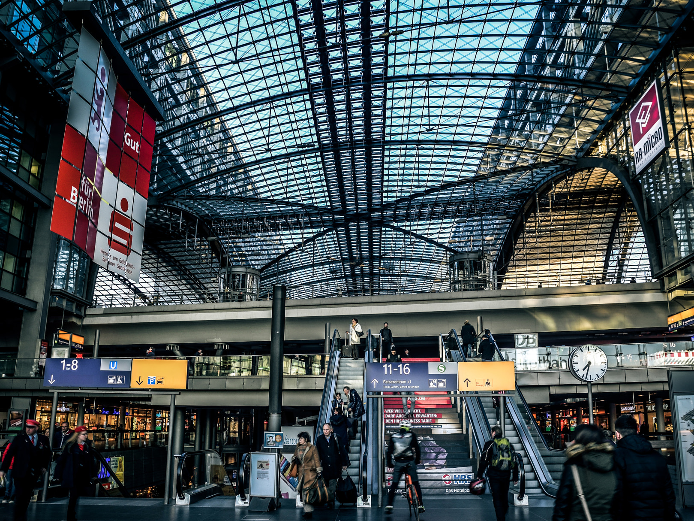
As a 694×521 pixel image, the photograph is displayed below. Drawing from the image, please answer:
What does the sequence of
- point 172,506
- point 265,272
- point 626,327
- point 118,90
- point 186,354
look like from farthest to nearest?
point 265,272 > point 186,354 > point 626,327 > point 118,90 > point 172,506

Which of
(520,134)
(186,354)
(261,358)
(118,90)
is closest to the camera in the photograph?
(118,90)

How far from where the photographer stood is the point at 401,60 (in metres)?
30.4

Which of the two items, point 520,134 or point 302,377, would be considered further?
point 520,134

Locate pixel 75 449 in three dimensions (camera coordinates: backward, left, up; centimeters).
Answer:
(-981, 454, -317)

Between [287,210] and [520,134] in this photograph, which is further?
[287,210]

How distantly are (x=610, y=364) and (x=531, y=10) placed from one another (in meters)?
16.6

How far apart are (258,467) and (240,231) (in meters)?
40.6

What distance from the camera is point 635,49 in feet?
88.1

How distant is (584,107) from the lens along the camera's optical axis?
3252 centimetres

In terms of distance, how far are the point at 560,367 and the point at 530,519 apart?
1242 cm

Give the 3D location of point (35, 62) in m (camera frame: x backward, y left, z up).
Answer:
(-28.25, 14.88, 9.47)

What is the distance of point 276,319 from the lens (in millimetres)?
16008

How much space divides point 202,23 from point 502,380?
2297cm

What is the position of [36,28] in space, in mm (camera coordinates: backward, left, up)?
(-28391, 14906, 11122)

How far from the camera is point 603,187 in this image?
44223 mm

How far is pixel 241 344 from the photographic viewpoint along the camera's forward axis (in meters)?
41.3

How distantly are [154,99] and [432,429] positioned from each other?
15.7 meters

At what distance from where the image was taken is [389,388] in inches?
439

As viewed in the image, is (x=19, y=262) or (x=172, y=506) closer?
(x=172, y=506)

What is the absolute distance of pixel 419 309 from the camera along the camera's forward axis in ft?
109

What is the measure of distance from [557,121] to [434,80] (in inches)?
364

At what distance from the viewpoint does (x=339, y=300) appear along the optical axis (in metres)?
34.2
